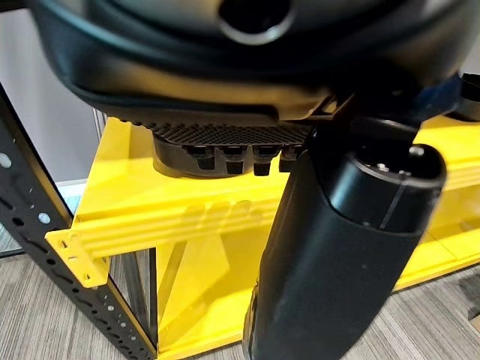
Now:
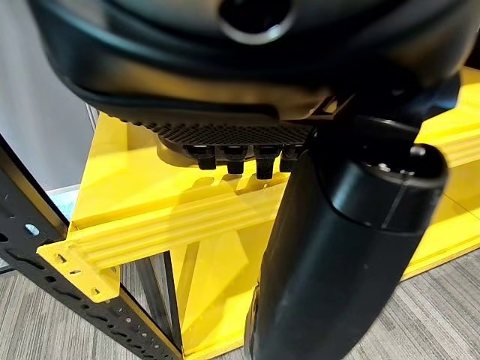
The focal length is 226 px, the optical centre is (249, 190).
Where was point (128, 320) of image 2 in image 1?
[111, 308]
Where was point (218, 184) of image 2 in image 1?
[204, 192]
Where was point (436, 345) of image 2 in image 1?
out of view
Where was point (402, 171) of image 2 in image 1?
on the gripper
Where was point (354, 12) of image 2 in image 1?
on the gripper
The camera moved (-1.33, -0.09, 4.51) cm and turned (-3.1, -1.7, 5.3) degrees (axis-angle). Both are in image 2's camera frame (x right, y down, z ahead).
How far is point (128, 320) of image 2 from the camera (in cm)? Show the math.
Match in image 1: (111, 308)
Lens distortion: small
Without the rotation = (111, 308) rotated by (3.1, 1.7, -5.3) degrees = (134, 302)
Parallax in y = 302 - 320 = -18 px
Pixels from centre = 302 - 190 = 112 px
Depth = (focal length * move down - pixels from centre * move ahead) / parallax = (226 * (-0.09) - 112 * 4.51) / (-18) = (-20.34 - 505.12) / (-18) = -525.46 / (-18) = 29.2 cm
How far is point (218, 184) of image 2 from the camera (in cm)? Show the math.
Match in image 1: (204, 192)
Lens distortion: small
Without the rotation = (204, 192) rotated by (3.1, 1.7, -5.3) degrees = (211, 184)
Parallax in x = 211 - 218 = -7 px, too small to triangulate
Depth by eye ~ 19.0 cm
